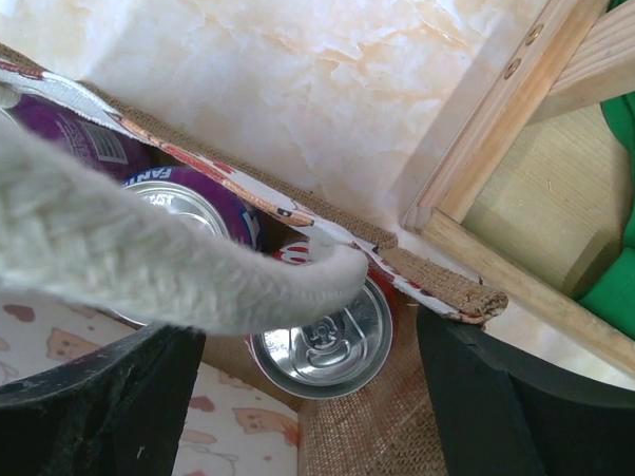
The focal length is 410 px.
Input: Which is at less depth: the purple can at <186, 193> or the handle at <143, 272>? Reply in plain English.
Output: The handle, it seems.
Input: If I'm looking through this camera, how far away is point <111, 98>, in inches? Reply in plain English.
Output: 9.8 in or so.
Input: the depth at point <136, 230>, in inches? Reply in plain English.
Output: Its depth is about 2.7 in.
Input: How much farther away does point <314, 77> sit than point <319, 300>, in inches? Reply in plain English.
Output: Estimated 6.2 in.
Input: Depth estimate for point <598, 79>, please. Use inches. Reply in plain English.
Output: That's 7.0 in.
